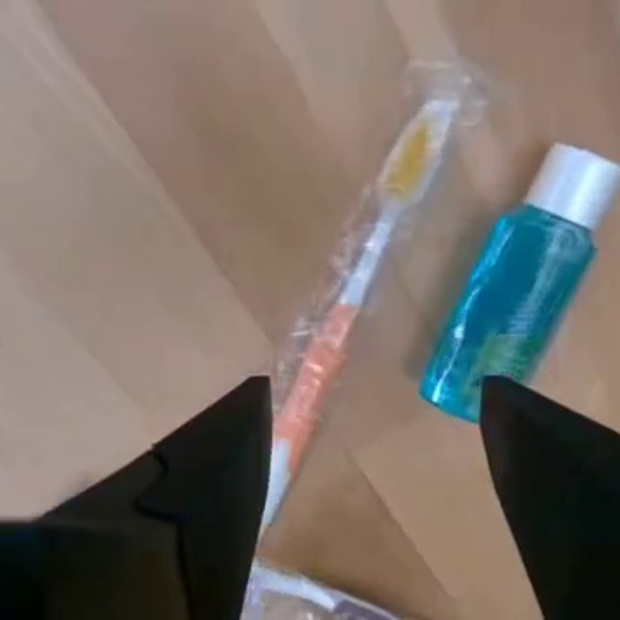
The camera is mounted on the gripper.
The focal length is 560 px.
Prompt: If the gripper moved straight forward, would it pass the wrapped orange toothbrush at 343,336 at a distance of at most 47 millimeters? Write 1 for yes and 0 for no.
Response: 1

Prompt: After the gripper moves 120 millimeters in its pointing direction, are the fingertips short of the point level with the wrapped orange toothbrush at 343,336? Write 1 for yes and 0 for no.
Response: 0

